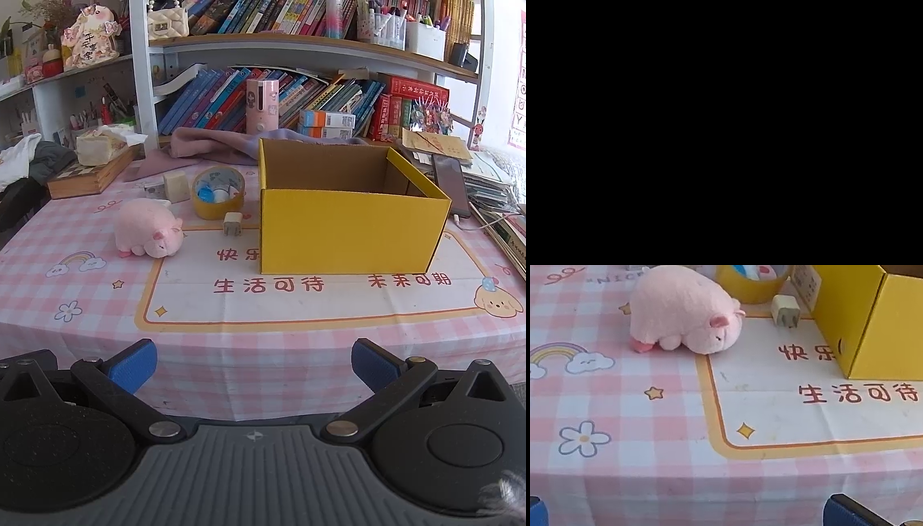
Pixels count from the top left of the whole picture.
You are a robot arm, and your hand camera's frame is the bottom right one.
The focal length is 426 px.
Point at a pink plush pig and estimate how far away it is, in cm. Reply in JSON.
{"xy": [683, 312], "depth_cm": 37.5}
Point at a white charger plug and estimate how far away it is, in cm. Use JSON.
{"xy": [786, 312], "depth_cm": 45.2}
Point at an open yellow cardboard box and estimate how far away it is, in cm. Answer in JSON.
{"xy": [914, 312], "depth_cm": 34.6}
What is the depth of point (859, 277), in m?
0.366
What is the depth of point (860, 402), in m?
0.377
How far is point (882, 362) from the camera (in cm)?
38.7
